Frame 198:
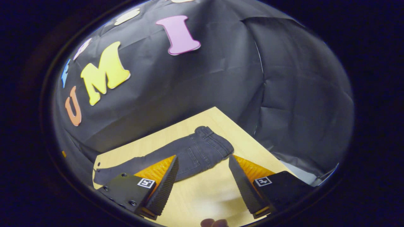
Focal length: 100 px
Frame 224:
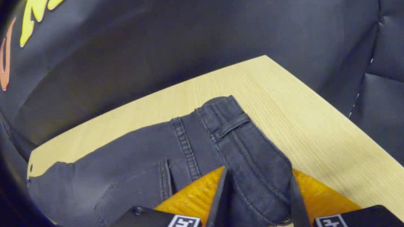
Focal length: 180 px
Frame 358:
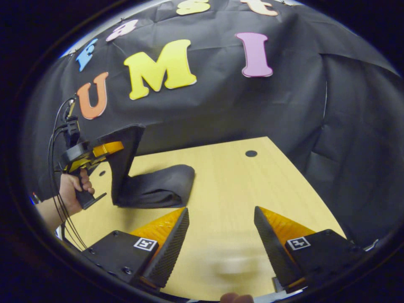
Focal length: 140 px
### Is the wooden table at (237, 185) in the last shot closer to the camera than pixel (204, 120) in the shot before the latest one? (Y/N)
N

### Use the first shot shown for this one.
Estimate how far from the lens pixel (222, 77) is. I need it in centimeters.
47.6 centimeters

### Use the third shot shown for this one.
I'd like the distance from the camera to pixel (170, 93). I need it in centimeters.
57.6 centimeters

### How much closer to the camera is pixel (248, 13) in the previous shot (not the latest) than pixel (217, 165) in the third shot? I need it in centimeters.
25.9 centimeters

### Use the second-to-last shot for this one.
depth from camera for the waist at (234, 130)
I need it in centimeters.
18.0 centimeters

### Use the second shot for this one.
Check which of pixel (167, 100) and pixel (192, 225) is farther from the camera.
pixel (167, 100)

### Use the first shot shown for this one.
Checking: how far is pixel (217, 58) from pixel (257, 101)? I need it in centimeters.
40.2 centimeters

